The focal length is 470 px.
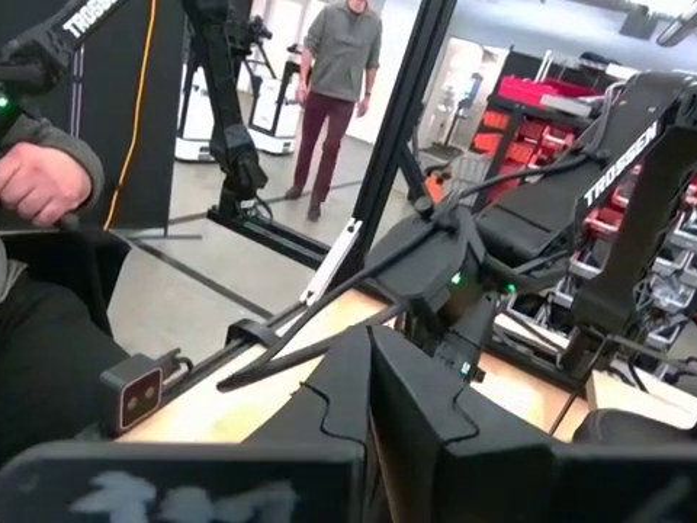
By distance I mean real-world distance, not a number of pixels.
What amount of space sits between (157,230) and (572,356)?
229.0cm

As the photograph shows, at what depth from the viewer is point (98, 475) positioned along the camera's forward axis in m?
0.033

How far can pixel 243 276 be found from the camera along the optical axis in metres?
2.278

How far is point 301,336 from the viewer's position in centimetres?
56.2

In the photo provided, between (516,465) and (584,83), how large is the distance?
380.9cm

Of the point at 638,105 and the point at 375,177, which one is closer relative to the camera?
the point at 638,105

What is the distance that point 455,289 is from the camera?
1.077 ft

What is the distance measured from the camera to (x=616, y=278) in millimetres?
580

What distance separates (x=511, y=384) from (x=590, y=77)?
10.879 feet

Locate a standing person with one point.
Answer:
[333,73]

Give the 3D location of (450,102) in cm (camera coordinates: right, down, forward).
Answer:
(100.1, -157.0, 468.3)

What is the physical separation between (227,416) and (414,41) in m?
0.489

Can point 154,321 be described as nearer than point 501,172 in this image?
Yes

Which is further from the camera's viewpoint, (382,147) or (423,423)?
(382,147)

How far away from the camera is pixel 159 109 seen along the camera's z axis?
7.148 ft

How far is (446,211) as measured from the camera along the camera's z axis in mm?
327

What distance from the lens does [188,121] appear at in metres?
3.361

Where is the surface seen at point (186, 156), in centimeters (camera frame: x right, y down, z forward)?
(-122.5, -79.4, 345.8)
